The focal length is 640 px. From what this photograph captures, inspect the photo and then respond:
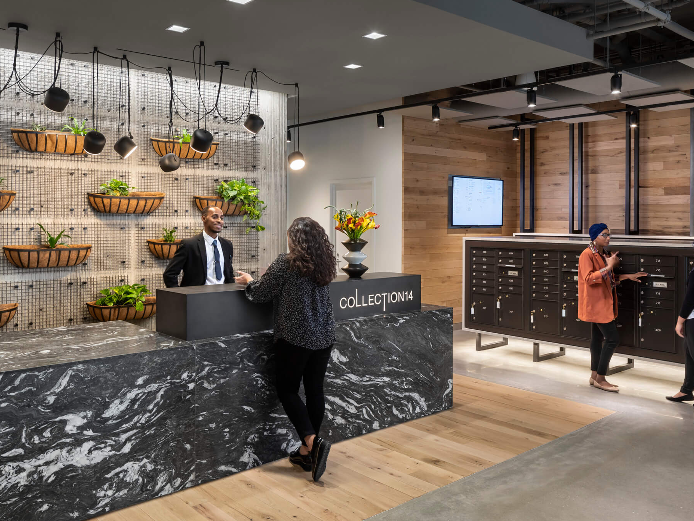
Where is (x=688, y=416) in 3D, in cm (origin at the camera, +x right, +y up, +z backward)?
(258, -118, -483)

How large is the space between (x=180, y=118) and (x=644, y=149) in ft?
18.7

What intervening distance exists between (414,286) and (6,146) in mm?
3390

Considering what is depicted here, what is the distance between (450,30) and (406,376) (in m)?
2.47

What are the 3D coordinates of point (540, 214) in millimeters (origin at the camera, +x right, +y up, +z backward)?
(2790, 657, -9266)

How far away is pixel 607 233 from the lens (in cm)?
557

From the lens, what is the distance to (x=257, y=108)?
259 inches

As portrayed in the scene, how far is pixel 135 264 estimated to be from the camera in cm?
577

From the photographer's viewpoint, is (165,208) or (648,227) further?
(648,227)

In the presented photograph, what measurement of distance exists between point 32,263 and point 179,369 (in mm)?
2251

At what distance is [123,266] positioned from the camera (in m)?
5.70

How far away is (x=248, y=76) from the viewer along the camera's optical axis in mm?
5973

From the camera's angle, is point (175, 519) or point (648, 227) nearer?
point (175, 519)

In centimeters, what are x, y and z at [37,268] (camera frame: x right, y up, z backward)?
(-254, -7, -518)

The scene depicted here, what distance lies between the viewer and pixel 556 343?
6580mm

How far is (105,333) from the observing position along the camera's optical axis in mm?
3702

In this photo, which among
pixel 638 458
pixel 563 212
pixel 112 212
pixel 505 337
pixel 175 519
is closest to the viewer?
pixel 175 519

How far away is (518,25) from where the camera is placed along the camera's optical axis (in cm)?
467

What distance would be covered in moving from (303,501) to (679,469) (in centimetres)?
226

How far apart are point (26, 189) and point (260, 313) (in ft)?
8.54

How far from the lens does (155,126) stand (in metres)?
5.88

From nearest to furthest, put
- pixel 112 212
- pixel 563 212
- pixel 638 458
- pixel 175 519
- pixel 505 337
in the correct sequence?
pixel 175 519 < pixel 638 458 < pixel 112 212 < pixel 505 337 < pixel 563 212

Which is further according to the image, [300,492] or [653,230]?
[653,230]
